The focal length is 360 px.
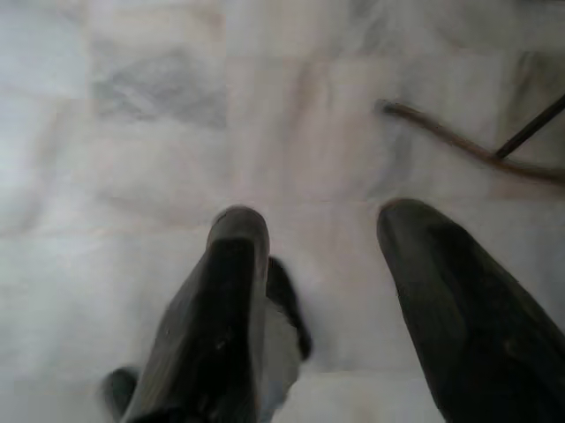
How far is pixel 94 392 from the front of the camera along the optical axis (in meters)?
0.619

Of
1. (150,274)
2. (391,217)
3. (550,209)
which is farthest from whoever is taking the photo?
(550,209)

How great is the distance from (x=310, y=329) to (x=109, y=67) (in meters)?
0.613

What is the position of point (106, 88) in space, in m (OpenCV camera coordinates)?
(-0.325, -0.223, 0.662)

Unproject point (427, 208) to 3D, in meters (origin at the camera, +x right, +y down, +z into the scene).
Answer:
(0.039, 0.000, 0.095)

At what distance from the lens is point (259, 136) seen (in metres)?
0.664

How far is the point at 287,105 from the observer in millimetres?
673

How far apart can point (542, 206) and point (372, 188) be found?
1.420 ft

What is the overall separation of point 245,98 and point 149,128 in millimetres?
186

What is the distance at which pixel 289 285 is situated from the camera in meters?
0.645

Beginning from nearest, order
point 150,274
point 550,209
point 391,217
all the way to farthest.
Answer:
point 391,217
point 150,274
point 550,209

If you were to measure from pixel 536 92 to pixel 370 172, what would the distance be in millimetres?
525

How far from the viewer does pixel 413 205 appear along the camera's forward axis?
0.315ft

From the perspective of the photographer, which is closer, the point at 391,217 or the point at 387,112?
the point at 391,217

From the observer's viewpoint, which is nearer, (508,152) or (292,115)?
(292,115)

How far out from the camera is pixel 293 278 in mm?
646

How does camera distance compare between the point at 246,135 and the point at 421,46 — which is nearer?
the point at 246,135

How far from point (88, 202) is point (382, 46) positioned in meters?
0.669

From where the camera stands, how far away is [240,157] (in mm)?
659

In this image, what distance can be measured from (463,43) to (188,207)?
2.453ft

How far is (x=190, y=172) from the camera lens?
65.3 centimetres

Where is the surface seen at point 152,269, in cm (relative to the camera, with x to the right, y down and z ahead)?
(-22.9, 11.0, 63.6)

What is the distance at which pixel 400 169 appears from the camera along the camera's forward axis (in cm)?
69.2
